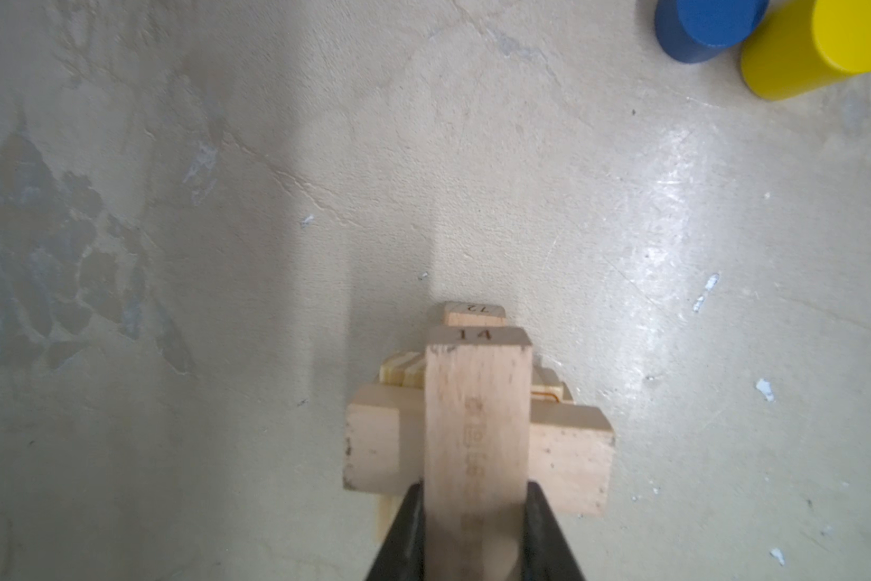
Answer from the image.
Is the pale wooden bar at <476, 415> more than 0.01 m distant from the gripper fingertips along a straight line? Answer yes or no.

yes

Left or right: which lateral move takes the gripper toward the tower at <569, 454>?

right

